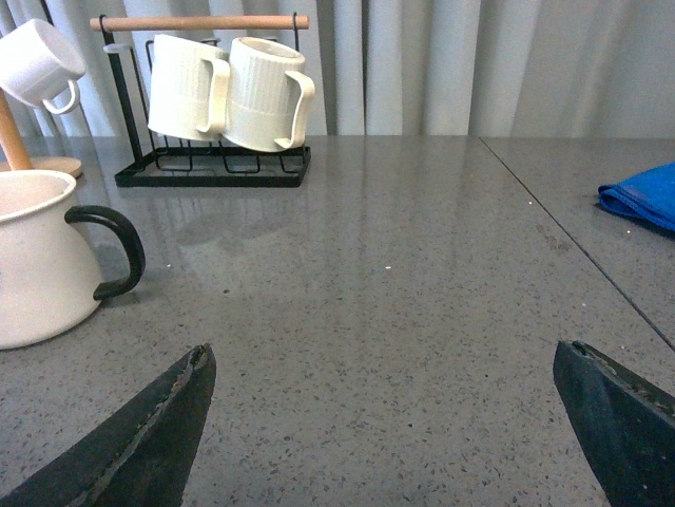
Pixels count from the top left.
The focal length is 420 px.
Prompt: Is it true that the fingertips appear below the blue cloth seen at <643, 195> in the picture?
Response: Yes.

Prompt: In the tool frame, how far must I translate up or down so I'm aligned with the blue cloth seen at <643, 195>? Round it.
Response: 3 inches down.

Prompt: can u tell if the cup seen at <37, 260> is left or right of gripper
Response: Left.

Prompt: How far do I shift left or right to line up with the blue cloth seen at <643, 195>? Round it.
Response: 11 inches to the right.

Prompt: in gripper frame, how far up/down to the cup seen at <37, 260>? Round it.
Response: 2 inches down.

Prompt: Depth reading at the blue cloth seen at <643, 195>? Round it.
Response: 16 inches.

